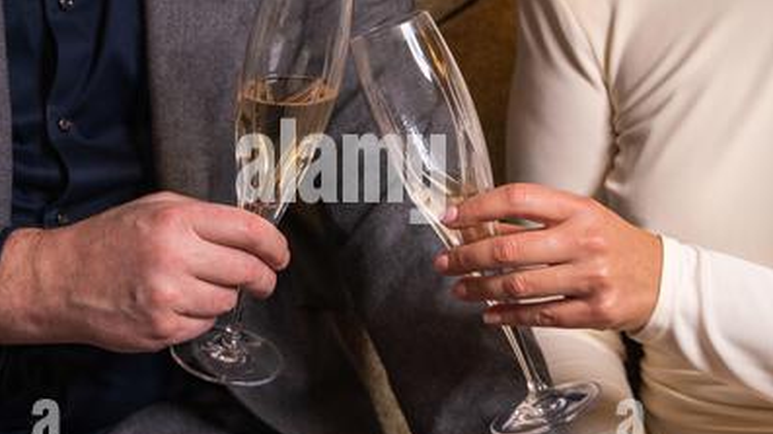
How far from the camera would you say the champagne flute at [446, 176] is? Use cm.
About 99 cm.
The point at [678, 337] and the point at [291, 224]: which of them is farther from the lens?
My answer is the point at [291, 224].
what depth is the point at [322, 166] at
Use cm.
It's 126 cm away.
